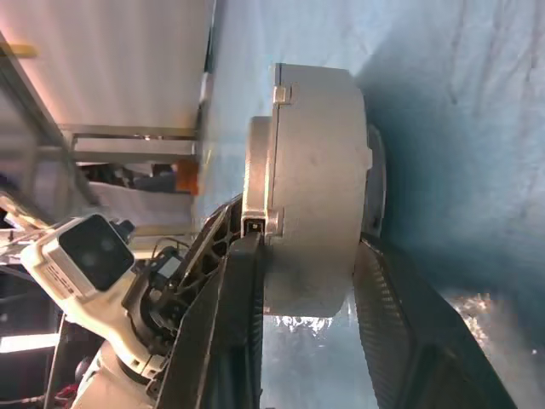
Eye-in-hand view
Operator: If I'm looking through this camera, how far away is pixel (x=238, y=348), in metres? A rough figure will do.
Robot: about 0.06 metres
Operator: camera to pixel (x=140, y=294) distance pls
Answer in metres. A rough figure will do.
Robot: about 0.18 metres
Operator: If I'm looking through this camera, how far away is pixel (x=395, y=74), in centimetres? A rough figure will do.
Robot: about 12 centimetres
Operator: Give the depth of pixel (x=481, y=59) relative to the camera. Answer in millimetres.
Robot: about 84 millimetres
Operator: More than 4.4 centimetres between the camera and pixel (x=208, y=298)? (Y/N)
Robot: Y
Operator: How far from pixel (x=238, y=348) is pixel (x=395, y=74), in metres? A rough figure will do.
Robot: about 0.10 metres
